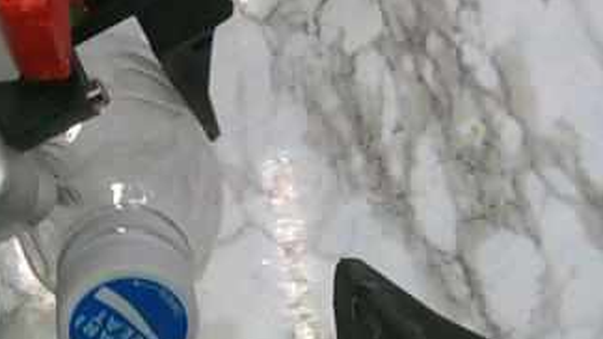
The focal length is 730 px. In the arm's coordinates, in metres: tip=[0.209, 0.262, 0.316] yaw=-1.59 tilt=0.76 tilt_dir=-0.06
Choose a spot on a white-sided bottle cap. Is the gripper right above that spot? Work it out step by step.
White-sided bottle cap: at (123, 285)
Where the gripper would land: (163, 275)
Gap right in the picture ≈ -0.008 m
Gap up in the picture ≈ -0.001 m
Picture right, in the arm's axes = (cos(yaw), sin(yaw)) = (cos(-1.59), sin(-1.59)) = (-0.019, -1.000)
Picture up, in the arm's axes = (-sin(yaw), cos(yaw)) = (1.000, -0.019)
Move = gap right * picture right + gap up * picture up = -0.008 * (-0.019, -1.000) + (-0.001) * (1.000, -0.019) = (-0.001, 0.008) m
Goal = tip + move = (0.209, 0.262) + (-0.001, 0.008) = (0.208, 0.270) m
Length of the move = sqrt((-0.001)^2 + 0.008^2) = 0.008 m
Lined up (within 0.02 m)? 0.008 < 0.02, so yes
